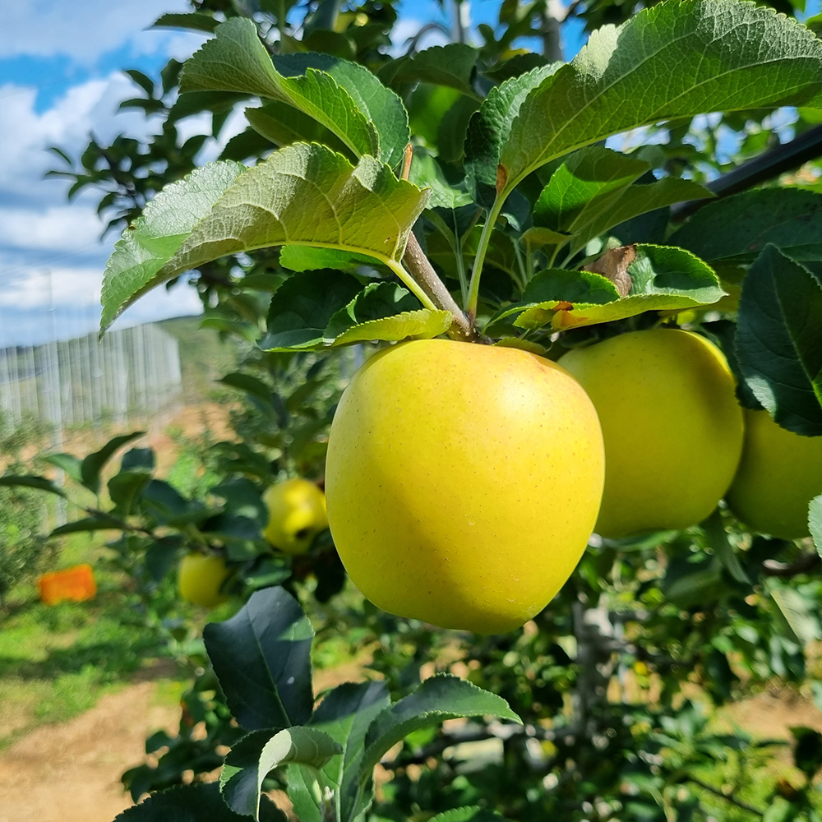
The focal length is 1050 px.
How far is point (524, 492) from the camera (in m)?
0.298
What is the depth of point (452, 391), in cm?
29.7
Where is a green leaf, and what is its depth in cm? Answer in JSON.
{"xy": [270, 217], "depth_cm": 27.8}
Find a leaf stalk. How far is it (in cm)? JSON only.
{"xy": [482, 257], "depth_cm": 33.1}
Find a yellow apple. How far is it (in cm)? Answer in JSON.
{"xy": [464, 482], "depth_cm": 29.4}
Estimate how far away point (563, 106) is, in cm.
30.0
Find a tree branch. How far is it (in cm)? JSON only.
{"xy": [437, 290], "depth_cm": 32.8}
